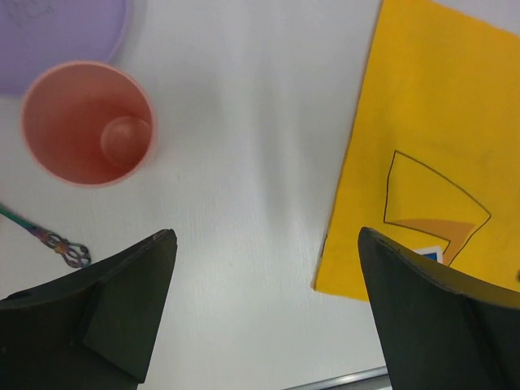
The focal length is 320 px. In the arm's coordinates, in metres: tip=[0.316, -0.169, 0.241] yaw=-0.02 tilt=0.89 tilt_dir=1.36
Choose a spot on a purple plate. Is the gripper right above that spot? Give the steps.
Purple plate: pixel (57, 36)
Spot straight below the gripper: (224, 212)
Gap right in the image ≈ -0.171 m
Gap up in the image ≈ 0.181 m
Image right, in the arm's axes = (cos(yaw), sin(yaw)) = (cos(-0.02), sin(-0.02)) = (1.000, -0.020)
Image up, in the arm's axes = (-sin(yaw), cos(yaw)) = (0.020, 1.000)
Move = gap right * image right + gap up * image up = -0.171 * (1.000, -0.020) + 0.181 * (0.020, 1.000) = (-0.167, 0.184) m
Goal = tip + move = (0.316, -0.169) + (-0.167, 0.184) = (0.149, 0.015) m
Distance to move = sqrt((-0.167)^2 + 0.184^2) = 0.248 m
Lined up (within 0.02 m)? 0.248 >= 0.02, so no
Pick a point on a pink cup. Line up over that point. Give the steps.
Pink cup: pixel (87, 122)
Spot straight below the gripper: (224, 212)
Gap right in the image ≈ -0.131 m
Gap up in the image ≈ 0.086 m
Image right, in the arm's axes = (cos(yaw), sin(yaw)) = (cos(-0.02), sin(-0.02)) = (1.000, -0.020)
Image up, in the arm's axes = (-sin(yaw), cos(yaw)) = (0.020, 1.000)
Move = gap right * image right + gap up * image up = -0.131 * (1.000, -0.020) + 0.086 * (0.020, 1.000) = (-0.129, 0.089) m
Goal = tip + move = (0.316, -0.169) + (-0.129, 0.089) = (0.187, -0.080) m
Distance to move = sqrt((-0.129)^2 + 0.089^2) = 0.157 m
Already lined up (within 0.02 m)? 0.157 >= 0.02, so no
